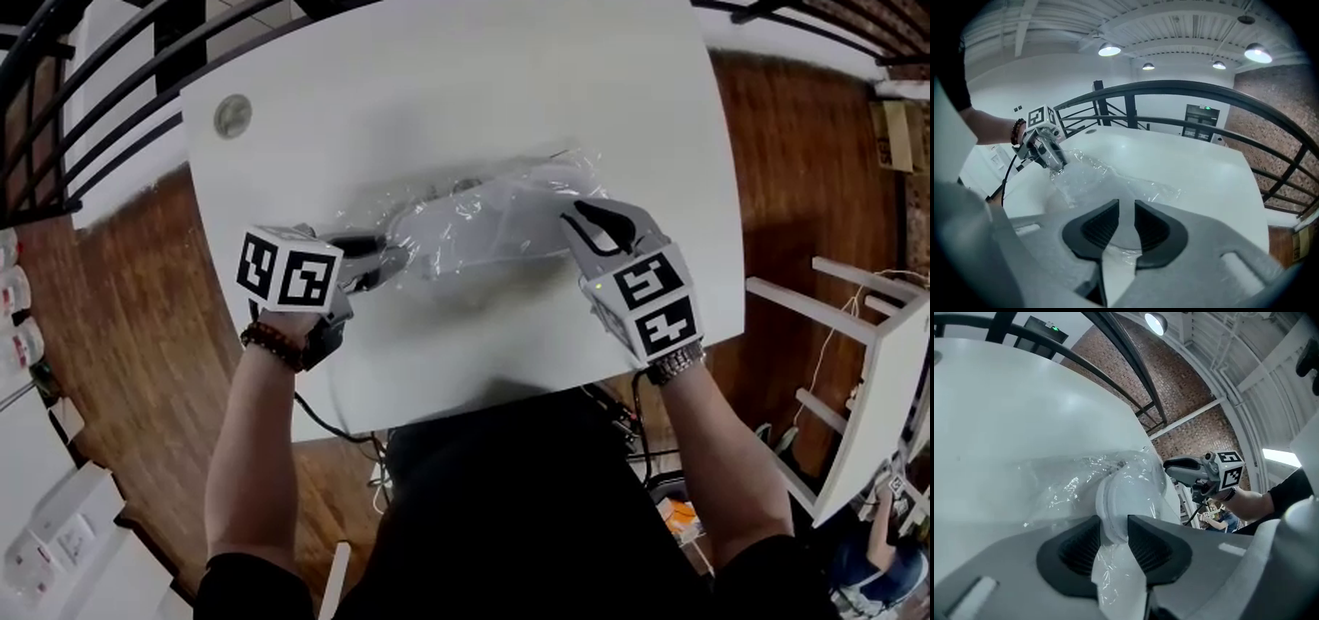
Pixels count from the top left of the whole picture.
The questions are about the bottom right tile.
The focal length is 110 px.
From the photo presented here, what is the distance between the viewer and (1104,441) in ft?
0.644

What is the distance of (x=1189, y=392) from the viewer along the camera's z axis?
230.5 centimetres

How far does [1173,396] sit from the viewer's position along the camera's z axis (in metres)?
2.482

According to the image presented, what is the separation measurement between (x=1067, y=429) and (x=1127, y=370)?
3.946 meters

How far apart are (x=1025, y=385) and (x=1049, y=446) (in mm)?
104

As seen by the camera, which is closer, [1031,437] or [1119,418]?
[1031,437]

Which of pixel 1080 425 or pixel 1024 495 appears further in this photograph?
pixel 1080 425

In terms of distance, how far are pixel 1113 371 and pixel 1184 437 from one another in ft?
10.142

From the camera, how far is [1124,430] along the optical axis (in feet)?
1.023

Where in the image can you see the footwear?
[1125, 498]

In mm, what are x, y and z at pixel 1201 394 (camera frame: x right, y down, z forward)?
(1964, -1795, 2208)

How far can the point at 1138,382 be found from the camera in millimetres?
2739

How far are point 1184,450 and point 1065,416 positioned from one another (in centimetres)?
307.7

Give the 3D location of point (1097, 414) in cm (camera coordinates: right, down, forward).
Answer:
(-6.2, -11.3, 21.7)

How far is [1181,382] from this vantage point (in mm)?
2301

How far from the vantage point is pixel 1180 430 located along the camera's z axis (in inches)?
103.75

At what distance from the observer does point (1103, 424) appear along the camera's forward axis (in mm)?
223

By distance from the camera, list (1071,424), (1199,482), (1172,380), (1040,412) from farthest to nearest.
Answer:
(1172,380)
(1199,482)
(1071,424)
(1040,412)
